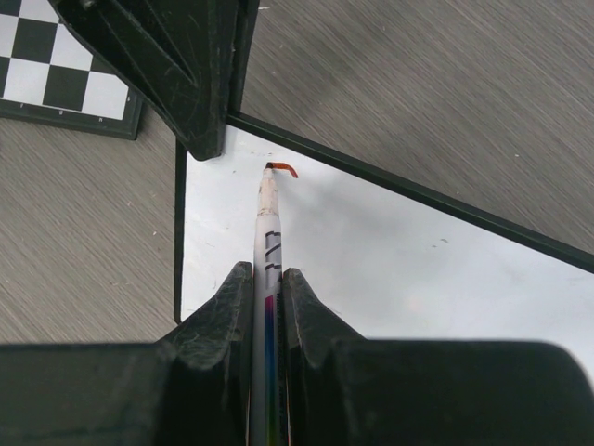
Can you tell if the spot at pixel <217, 46> is more than 10 inches away from the camera? (yes/no) Answer: No
What depth would a depth sensor at the camera report for the white marker at <269, 233>? Answer: 5.7 inches
From where this photo was taken, how far away is the short red-brown stroke at <284, 167>? Answer: 6.9 inches
Looking at this photo, what's the depth of the spot at pixel <303, 247>? Answer: 8.1 inches
Need the closer of the spot at pixel <397, 125> and the spot at pixel <325, 331> to the camera. Answer: The spot at pixel <325, 331>
What is the distance between the camera and the spot at pixel <371, 227>? Answer: 7.2 inches
What is the depth value of the spot at pixel <315, 118>? Answer: 13.6 inches
